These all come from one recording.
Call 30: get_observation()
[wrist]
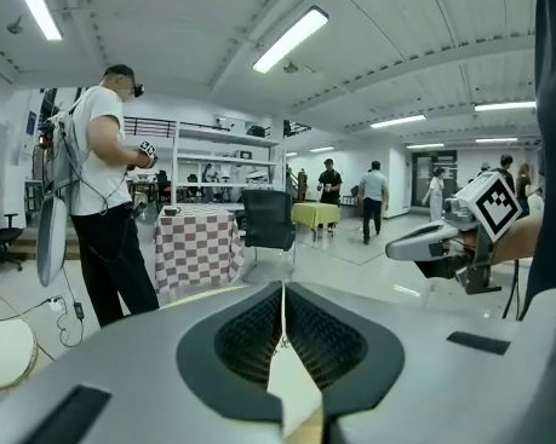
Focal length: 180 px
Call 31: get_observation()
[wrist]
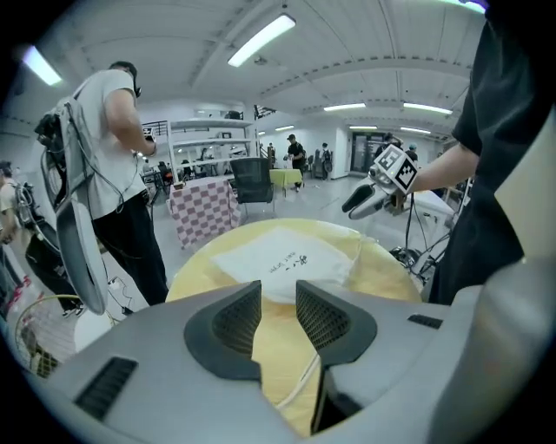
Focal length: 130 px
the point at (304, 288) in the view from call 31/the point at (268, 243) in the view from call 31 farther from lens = The point at (268, 243) in the view from call 31
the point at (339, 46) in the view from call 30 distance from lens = 1.87 meters
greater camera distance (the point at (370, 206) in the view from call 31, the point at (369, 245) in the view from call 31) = The point at (369, 245) in the view from call 31
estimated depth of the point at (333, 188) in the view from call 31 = 4.27 meters
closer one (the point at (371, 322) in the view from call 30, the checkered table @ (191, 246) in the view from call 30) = The point at (371, 322) in the view from call 30
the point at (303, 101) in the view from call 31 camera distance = 3.58 meters
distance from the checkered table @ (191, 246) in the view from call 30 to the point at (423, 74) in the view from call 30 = 4.36 meters
